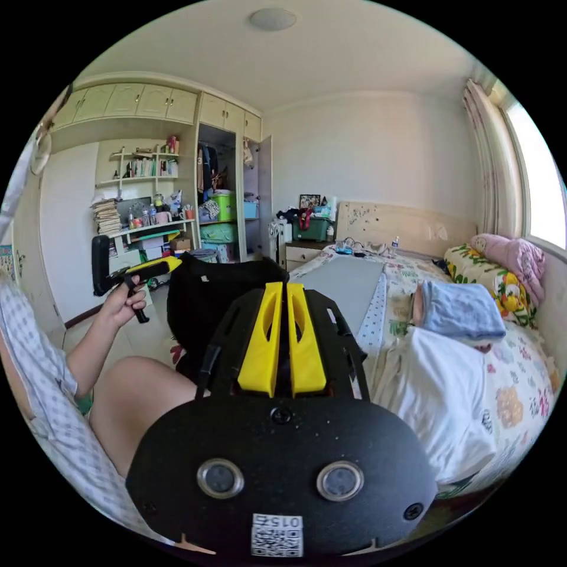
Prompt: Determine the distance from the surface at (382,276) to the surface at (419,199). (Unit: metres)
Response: 1.93

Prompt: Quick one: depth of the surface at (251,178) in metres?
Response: 3.21

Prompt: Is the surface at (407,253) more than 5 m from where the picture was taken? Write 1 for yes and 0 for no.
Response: 0

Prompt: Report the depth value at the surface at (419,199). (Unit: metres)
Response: 1.96

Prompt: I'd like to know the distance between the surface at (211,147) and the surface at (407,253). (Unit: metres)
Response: 3.97

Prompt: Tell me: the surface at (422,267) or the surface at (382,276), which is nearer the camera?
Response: surface at (382,276)

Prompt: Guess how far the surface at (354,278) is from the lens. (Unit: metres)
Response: 1.35

